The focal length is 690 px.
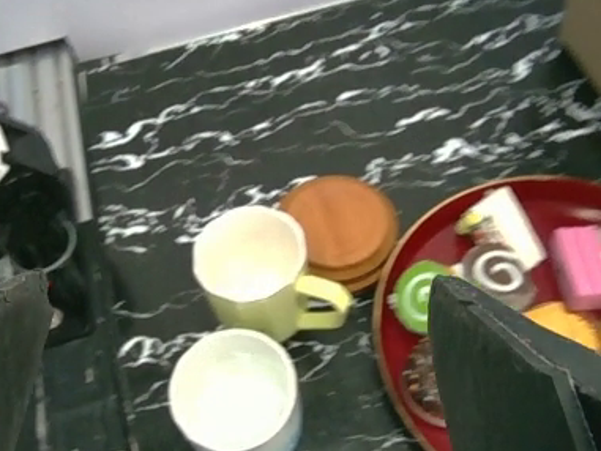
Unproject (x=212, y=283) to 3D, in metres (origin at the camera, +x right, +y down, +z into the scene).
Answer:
(-0.064, 0.041, 0.492)

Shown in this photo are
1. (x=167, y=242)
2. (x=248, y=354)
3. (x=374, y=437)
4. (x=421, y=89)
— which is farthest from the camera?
(x=421, y=89)

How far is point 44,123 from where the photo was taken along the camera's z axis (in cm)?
75.1

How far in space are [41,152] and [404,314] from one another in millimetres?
326

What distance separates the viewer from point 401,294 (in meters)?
0.557

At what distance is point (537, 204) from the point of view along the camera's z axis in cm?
63.5

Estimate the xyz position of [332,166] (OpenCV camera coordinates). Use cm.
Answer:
(3.0, -5.9, 68.5)

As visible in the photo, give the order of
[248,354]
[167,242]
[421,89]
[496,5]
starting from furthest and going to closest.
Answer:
1. [496,5]
2. [421,89]
3. [167,242]
4. [248,354]

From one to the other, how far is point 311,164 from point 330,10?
240 millimetres

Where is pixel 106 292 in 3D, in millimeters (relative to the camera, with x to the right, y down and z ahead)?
(-179, 61, 622)

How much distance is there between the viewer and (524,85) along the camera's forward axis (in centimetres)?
72.9

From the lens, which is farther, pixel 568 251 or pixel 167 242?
pixel 167 242

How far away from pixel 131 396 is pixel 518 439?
50.7 centimetres

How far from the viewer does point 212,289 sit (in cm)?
48.7

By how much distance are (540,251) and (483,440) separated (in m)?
0.513

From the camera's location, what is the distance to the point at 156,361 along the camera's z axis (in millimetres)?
579

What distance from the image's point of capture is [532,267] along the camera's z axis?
592 millimetres

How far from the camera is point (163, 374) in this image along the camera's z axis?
1.880ft

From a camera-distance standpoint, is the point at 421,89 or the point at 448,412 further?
the point at 421,89

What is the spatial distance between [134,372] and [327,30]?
454 mm

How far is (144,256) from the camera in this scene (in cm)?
64.1

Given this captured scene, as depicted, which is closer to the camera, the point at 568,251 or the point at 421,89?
the point at 568,251

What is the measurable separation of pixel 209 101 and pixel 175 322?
0.880ft
